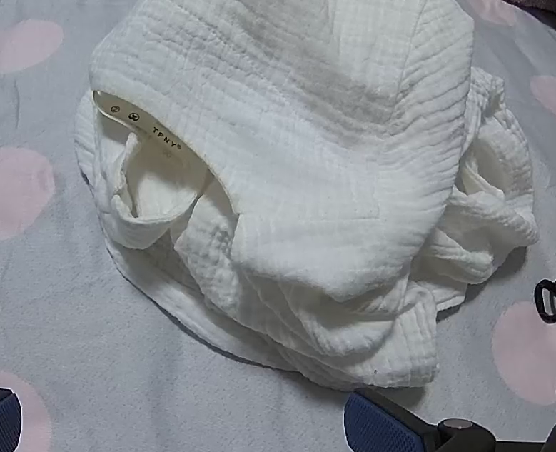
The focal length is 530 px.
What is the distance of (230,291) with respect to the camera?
0.248 m

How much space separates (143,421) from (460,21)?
0.862 feet

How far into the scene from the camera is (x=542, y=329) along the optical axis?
320 millimetres

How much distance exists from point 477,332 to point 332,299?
145mm

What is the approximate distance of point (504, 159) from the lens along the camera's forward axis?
1.050 ft

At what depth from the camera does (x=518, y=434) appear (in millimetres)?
276

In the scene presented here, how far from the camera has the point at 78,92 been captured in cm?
35.5

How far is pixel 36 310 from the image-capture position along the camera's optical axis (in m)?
0.263

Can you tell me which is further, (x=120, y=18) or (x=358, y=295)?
(x=120, y=18)

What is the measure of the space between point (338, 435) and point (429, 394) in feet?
0.197

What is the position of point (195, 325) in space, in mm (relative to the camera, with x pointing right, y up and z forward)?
(-42, -51, 269)

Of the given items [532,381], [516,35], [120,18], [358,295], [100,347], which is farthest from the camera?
[516,35]

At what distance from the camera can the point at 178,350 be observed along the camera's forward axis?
0.267 m

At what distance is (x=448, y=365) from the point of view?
0.960ft

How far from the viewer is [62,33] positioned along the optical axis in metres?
0.390

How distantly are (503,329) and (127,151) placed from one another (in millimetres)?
247

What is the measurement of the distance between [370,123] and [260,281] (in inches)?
3.51

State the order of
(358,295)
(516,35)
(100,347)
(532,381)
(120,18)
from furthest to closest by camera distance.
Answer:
1. (516,35)
2. (120,18)
3. (532,381)
4. (100,347)
5. (358,295)

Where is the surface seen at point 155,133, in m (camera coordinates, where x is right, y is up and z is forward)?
(-0.056, 0.044, 0.240)

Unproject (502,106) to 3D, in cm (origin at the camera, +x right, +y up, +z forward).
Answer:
(15.4, 8.2, 33.3)

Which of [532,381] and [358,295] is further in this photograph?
[532,381]

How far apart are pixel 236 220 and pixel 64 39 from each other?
10.14 inches
